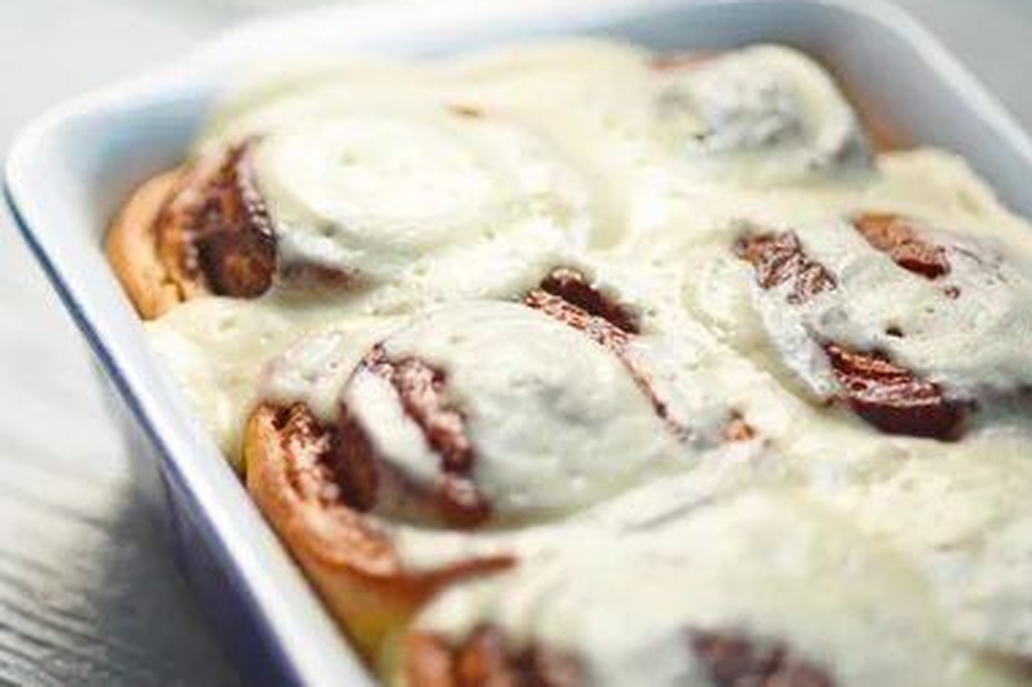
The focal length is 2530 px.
[INFO] the cinnamon roll located at 351,210 depth (mm): 450
[INFO] range to the point at 297,39 (mm): 513
[INFO] the point at 419,188 camera range (mm): 456
[INFO] camera depth of the point at 726,460 (mm): 401
[INFO] estimated depth of the point at 1014,503 (mm): 396
